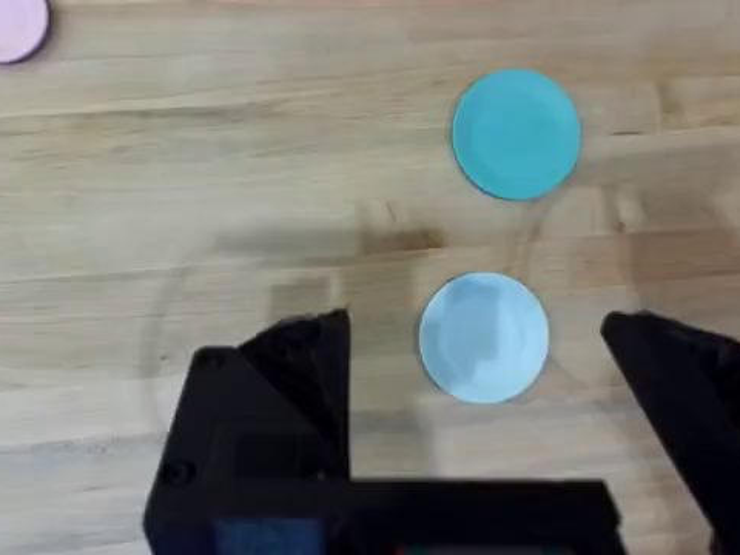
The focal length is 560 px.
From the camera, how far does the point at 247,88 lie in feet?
1.59

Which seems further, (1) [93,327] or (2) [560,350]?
(2) [560,350]

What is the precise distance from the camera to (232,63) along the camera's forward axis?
48.4 centimetres

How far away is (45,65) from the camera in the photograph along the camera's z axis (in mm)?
468

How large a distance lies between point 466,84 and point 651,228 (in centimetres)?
21.3

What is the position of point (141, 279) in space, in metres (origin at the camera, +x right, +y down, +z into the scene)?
(-0.195, 0.002, 0.472)

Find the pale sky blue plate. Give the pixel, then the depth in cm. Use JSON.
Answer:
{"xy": [481, 338], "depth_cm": 49.7}

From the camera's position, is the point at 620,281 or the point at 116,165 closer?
the point at 116,165

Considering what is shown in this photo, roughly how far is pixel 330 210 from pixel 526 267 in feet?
0.60

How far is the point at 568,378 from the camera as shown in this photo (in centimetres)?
50.9

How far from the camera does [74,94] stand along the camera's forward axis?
1.540 ft

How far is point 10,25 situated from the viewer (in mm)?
462

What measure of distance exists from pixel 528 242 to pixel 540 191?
46 millimetres

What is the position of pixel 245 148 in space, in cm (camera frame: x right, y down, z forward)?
(-10.7, -11.1, 48.3)

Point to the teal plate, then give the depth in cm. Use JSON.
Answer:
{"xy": [517, 131], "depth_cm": 50.3}

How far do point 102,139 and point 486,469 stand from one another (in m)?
0.44

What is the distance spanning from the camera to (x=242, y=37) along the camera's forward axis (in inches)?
19.10

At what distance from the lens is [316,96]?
0.49 metres
